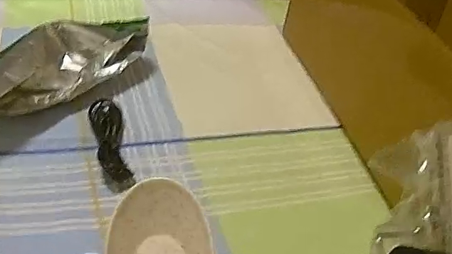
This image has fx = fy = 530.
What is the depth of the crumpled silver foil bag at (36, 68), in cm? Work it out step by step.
True span ≈ 5.8 cm
Edges: (19, 38), (57, 105)
Apparent span = sqrt((57 - 19)^2 + (105 - 38)^2) = 77 px
Distance = focal length * true span / apparent span = 530 * 5.8 / 77 = 39.9 cm
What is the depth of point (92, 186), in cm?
35.2
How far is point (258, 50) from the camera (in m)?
0.514
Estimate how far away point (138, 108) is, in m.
0.421
